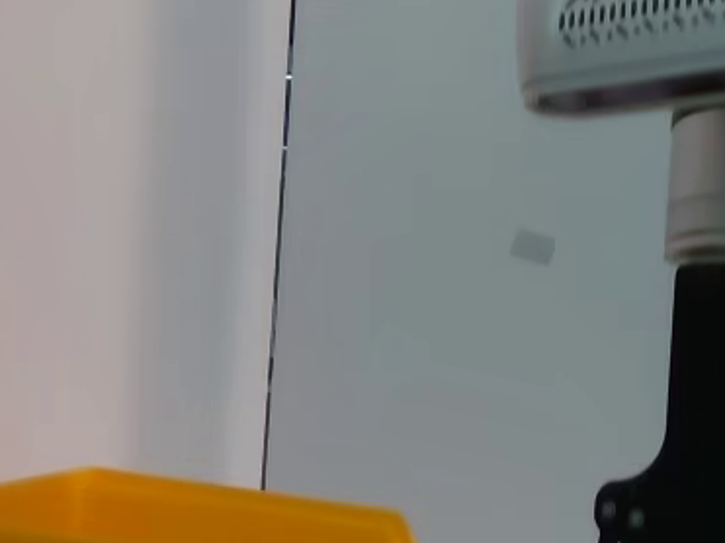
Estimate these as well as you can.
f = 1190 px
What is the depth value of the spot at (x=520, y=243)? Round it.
0.82 meters.
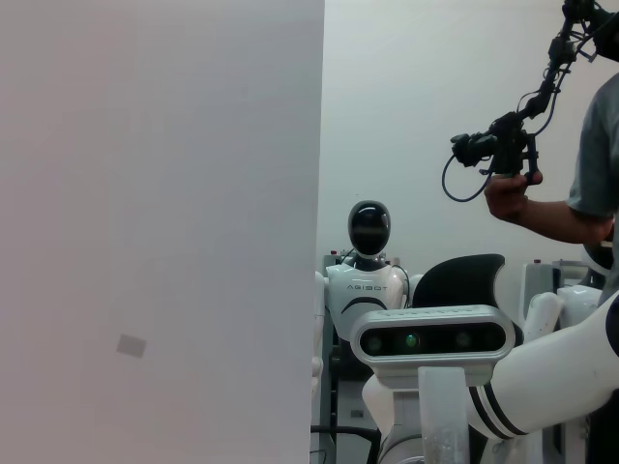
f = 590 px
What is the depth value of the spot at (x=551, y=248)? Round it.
2.91 meters.
